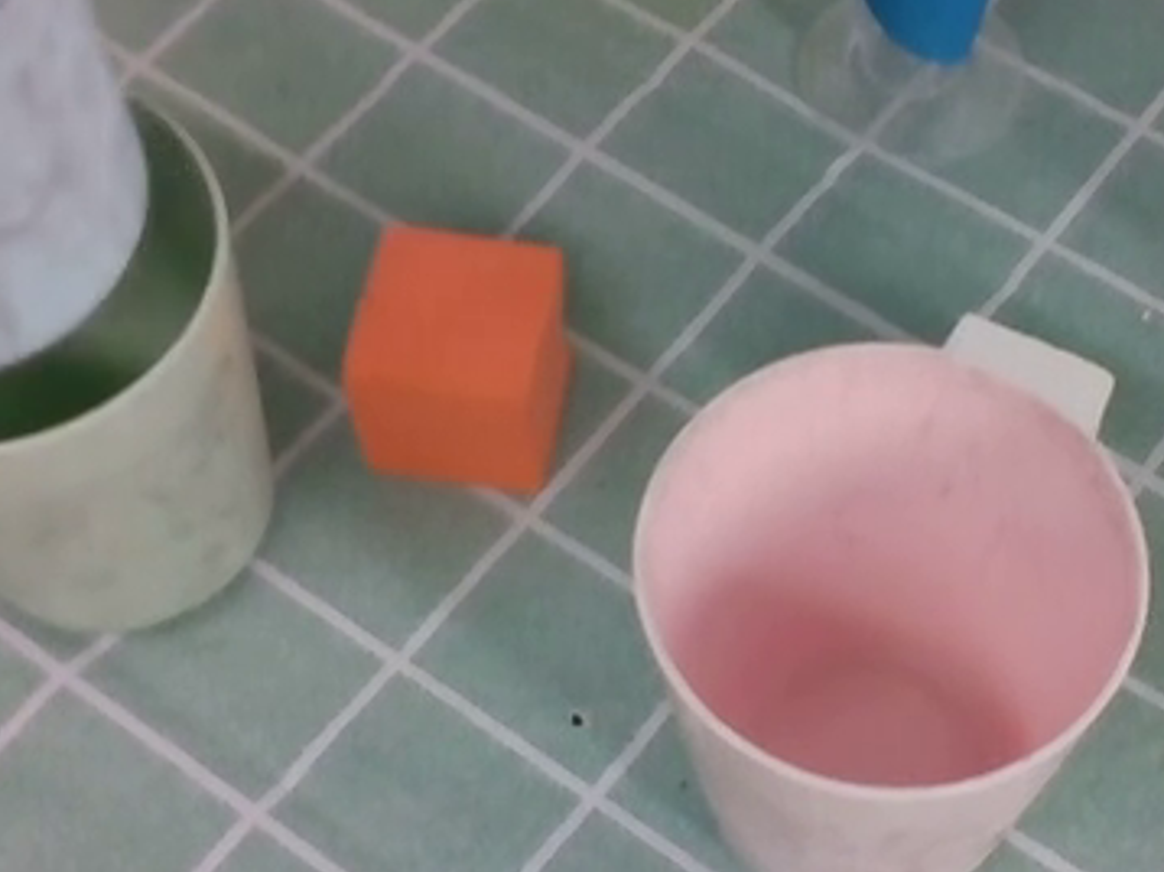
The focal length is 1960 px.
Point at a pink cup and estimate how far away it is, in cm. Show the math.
Location: (889, 545)
Edge pixels: (665, 670), (1145, 568)
Apparent span = sqrt((1145 - 665)^2 + (670 - 568)^2) = 491 px
True span: about 8.4 cm
Depth = focal length * true span / apparent span = 1960 * 8.4 / 491 = 33.5 cm
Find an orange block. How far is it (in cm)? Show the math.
Location: (456, 356)
Edge pixels: (439, 481), (475, 240)
Apparent span = sqrt((475 - 439)^2 + (481 - 240)^2) = 244 px
True span: about 5.1 cm
Depth = focal length * true span / apparent span = 1960 * 5.1 / 244 = 41.0 cm
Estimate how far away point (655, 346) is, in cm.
42.9
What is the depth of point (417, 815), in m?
0.379
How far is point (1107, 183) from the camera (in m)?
0.452
